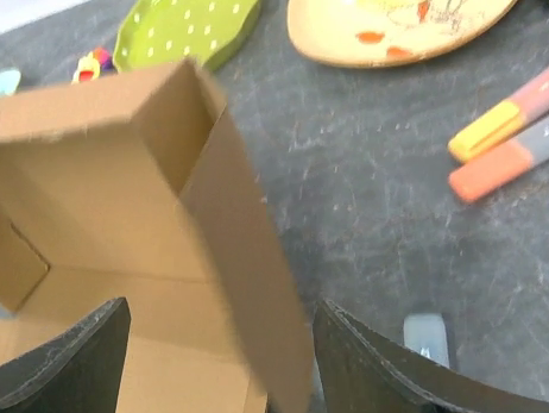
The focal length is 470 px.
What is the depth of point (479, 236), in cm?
28.9
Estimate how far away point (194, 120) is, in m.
0.238
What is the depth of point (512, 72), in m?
0.320
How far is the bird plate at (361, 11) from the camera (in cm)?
38.3
